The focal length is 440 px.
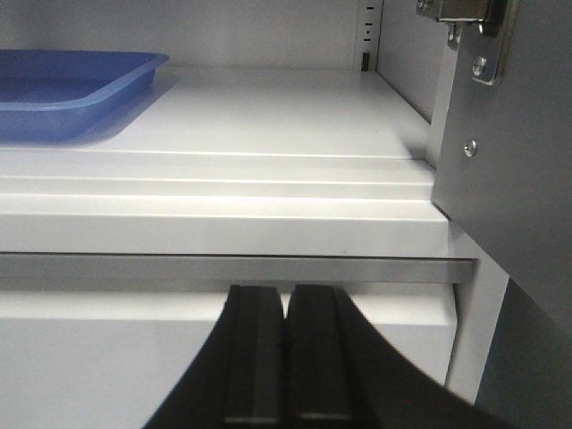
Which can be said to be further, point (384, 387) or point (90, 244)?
point (90, 244)

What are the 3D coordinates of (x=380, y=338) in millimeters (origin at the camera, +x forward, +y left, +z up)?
(90, -19, -28)

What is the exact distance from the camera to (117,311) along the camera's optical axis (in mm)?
260

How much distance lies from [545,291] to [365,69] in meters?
0.520

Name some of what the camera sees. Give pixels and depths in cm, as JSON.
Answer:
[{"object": "door hinge", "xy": [466, 28], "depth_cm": 21.4}]

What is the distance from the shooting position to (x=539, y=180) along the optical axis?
0.165 meters

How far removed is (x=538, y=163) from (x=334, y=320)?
0.379 ft

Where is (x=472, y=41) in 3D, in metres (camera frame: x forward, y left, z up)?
(0.209, -0.087, 0.075)

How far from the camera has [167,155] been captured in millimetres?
303

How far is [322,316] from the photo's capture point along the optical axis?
0.097 meters

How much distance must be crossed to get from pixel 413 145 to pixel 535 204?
17.1 centimetres

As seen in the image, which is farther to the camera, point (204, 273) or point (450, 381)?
point (450, 381)

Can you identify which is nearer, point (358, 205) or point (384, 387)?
point (384, 387)

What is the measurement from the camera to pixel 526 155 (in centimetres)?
17.3

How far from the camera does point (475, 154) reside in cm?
21.0

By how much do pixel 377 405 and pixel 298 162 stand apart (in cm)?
23.6

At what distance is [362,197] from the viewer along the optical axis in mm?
253

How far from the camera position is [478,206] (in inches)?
8.15
